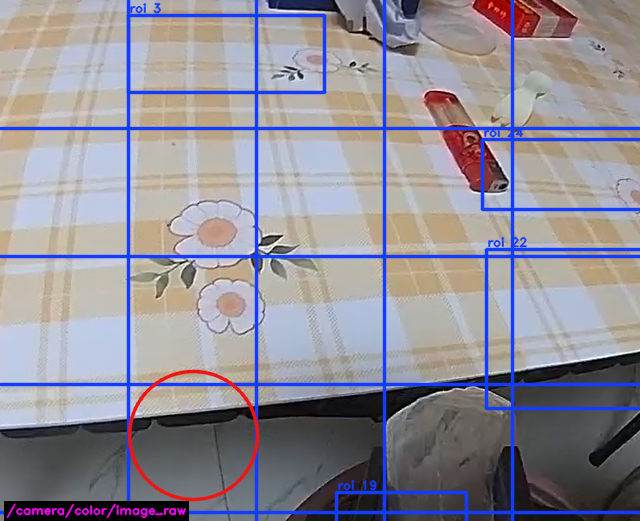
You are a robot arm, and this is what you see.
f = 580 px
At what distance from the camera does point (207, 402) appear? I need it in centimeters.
19.6 centimetres.

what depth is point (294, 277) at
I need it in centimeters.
24.1 centimetres.

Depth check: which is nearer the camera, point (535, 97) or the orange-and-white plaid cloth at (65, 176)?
The orange-and-white plaid cloth at (65, 176).

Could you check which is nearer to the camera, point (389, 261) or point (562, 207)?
Point (389, 261).

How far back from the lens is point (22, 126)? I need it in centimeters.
27.4 centimetres.

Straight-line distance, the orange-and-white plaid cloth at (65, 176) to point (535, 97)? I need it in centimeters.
31.9 centimetres.

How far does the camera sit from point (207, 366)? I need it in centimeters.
20.7 centimetres.

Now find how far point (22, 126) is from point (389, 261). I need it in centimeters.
20.4 centimetres.

